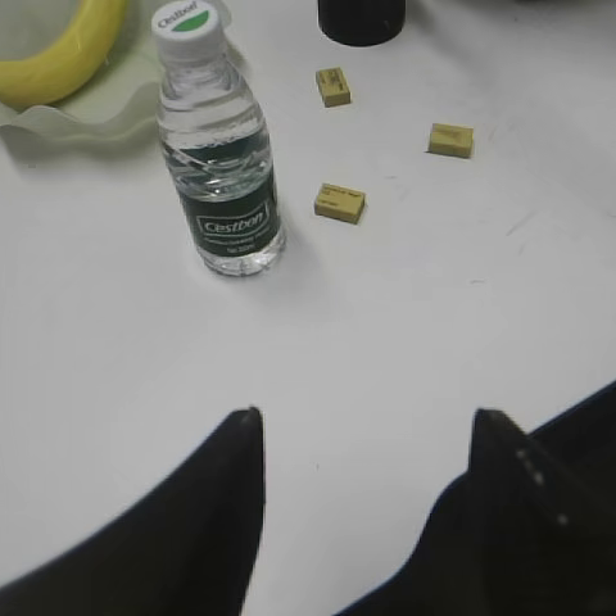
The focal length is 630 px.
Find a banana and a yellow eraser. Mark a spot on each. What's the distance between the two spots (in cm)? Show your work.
Banana: at (49, 76), depth: about 48.6 cm
Yellow eraser: at (343, 204), depth: about 43.5 cm
Offset across the image: about 24.7 cm
Depth offset = 48.6 - 43.5 = 5.1 cm
Straight-line distance = sqrt(offset across the image^2 + depth offset^2) = sqrt(24.7^2 + 5.1^2) = 25.2 cm
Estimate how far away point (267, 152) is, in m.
0.353
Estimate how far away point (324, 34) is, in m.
0.560
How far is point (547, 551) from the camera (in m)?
0.076
